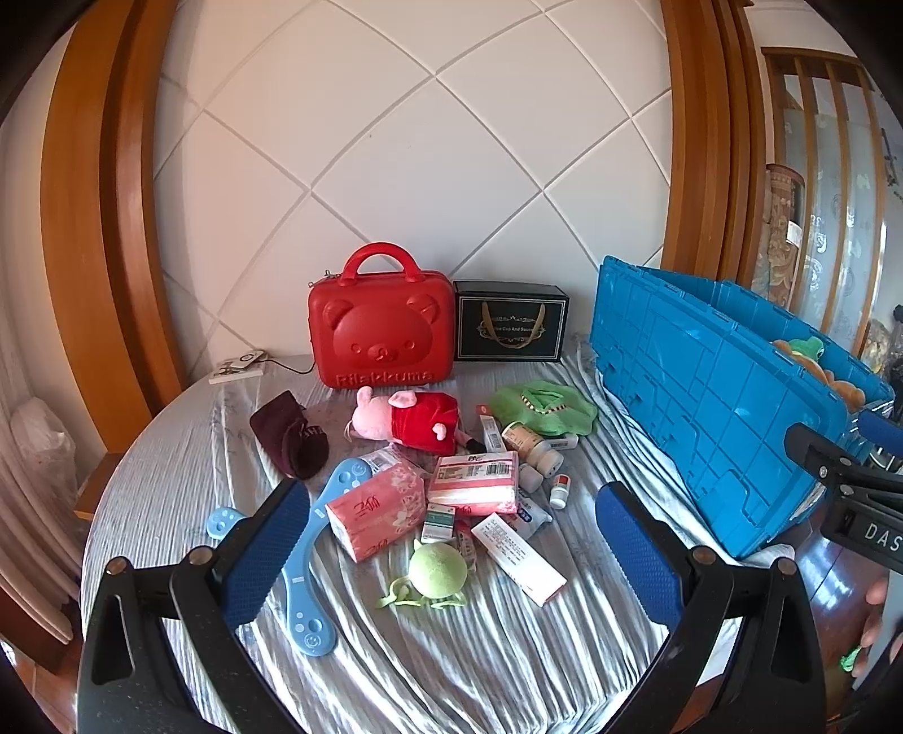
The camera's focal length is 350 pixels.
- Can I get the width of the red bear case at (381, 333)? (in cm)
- The red bear case at (381, 333): about 29.2 cm.
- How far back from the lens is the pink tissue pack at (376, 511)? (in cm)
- It's roughly 36.8 cm from the lens.
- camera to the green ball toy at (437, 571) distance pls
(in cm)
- The camera is 34.1 cm from the green ball toy at (437, 571).
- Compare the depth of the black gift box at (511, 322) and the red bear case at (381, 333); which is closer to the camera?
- The red bear case, it seems.
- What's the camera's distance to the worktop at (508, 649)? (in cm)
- 29.0 cm from the camera.
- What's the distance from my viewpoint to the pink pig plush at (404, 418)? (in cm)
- I'd estimate 54.2 cm.
